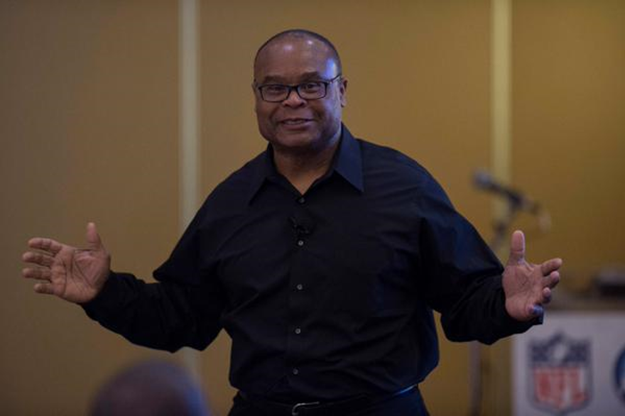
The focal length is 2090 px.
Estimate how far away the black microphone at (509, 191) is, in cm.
1022.7
